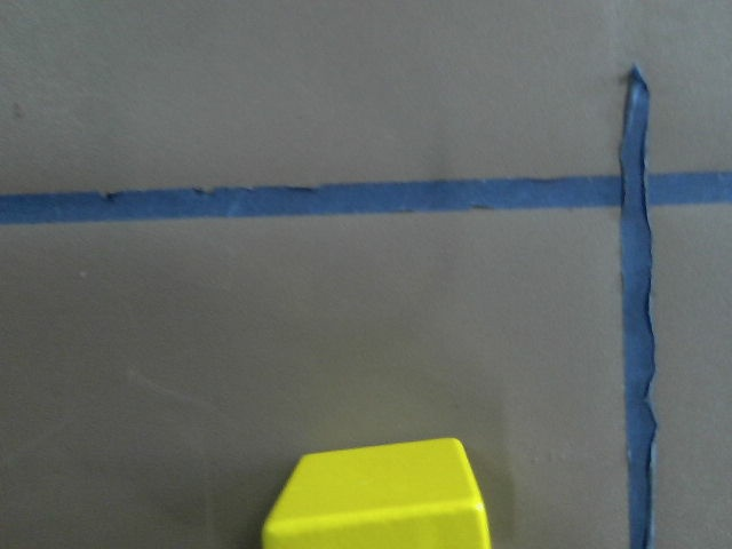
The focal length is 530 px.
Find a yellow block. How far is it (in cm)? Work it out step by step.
Location: (407, 494)
Endpoints: (281, 493), (479, 493)
Span in the image = 479 - 281 = 198 px
Real span ≈ 4.9 cm
Distance = focal length × real span / span in the image = 530 × 4.9 / 198 = 13.1 cm
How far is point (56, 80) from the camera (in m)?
0.170
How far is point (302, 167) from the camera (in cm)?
16.6
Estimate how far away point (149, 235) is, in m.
0.168
